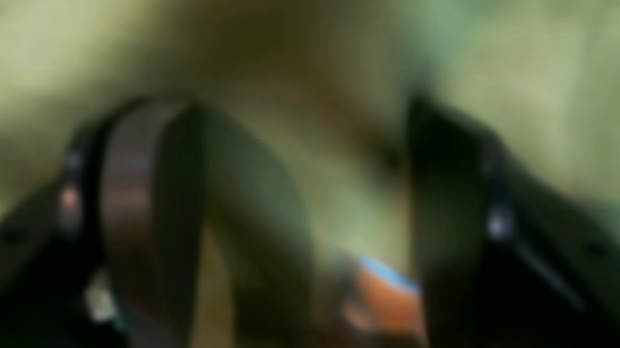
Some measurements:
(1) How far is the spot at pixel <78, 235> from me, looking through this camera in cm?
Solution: 8.4
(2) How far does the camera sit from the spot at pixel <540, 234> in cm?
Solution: 8.0
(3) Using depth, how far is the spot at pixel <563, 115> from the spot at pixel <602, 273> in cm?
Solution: 4.8
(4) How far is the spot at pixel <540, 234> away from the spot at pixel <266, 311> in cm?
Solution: 8.4
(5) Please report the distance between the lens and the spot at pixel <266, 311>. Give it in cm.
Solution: 14.9
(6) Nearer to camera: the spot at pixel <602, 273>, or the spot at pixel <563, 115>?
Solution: spot at pixel <602, 273>
